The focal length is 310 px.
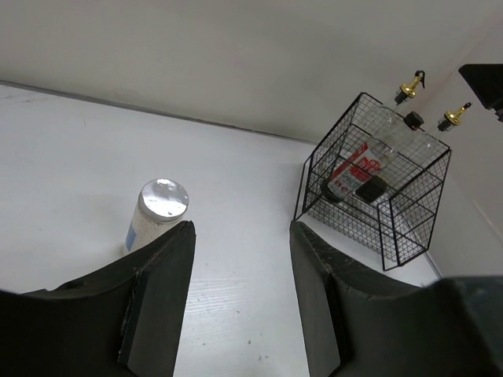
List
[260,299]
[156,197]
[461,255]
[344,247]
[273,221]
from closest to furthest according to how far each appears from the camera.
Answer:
1. [156,197]
2. [260,299]
3. [273,221]
4. [344,247]
5. [461,255]

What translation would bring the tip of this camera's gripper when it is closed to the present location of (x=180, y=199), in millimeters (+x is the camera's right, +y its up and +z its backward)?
(-84, 8, -226)

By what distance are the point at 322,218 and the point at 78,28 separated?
1.983 feet

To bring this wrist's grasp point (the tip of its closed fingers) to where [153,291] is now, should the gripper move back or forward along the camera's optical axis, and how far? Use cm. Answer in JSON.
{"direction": "back", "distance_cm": 6.0}

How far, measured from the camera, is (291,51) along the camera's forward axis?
2.250 ft

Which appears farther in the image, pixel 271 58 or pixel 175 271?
pixel 271 58

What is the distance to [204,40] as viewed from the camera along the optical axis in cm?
61.2

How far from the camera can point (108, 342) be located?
64mm

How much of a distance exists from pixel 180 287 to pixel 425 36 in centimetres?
89.3

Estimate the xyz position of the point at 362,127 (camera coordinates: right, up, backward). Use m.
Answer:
(0.235, 0.141, -0.662)

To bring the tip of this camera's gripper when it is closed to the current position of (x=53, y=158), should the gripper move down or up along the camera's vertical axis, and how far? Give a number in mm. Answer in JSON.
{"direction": "up", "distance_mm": 73}

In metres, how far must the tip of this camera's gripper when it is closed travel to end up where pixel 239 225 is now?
0.443

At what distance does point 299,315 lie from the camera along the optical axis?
525mm

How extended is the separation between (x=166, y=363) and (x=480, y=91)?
50.5 centimetres

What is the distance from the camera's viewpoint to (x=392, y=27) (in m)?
0.711

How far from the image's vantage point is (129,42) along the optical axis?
1.877ft

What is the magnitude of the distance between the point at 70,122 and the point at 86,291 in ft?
1.948

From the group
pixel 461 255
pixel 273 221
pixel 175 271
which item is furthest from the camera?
pixel 461 255

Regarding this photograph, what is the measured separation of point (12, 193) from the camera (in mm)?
435

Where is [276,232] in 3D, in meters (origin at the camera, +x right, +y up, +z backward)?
(0.046, -0.081, -0.622)

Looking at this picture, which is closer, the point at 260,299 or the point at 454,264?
the point at 260,299

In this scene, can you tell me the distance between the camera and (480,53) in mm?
794

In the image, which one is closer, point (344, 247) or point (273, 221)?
point (273, 221)

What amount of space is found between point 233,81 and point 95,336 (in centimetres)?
70.3

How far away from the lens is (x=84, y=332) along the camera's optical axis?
55mm

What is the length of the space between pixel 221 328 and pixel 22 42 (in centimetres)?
58.0

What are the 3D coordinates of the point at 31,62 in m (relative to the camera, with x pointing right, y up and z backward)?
(-0.402, 0.236, -0.549)
